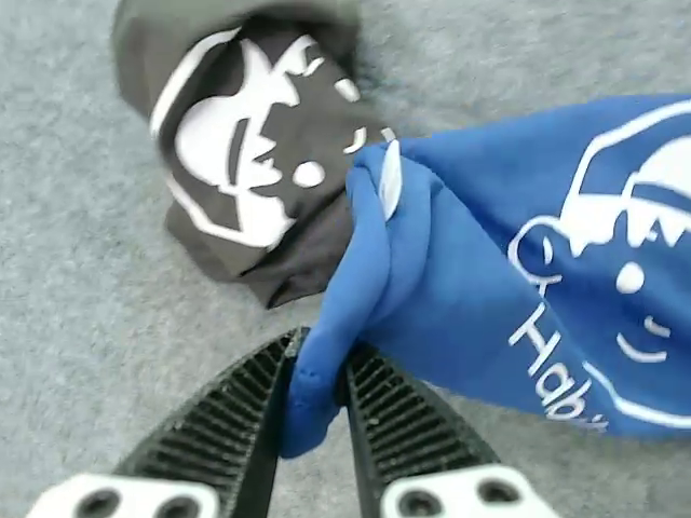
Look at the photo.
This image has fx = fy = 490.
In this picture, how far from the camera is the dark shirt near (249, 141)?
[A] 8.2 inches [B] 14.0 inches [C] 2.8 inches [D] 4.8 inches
[A] 8.2 inches
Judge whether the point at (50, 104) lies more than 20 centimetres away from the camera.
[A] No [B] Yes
[B] Yes
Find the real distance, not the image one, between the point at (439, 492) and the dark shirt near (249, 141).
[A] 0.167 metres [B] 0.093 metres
[A] 0.167 metres
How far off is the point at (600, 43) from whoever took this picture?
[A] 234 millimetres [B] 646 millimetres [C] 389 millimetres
[A] 234 millimetres
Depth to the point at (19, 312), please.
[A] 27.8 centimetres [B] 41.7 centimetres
[A] 27.8 centimetres
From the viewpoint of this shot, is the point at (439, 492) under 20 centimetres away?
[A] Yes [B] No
[A] Yes
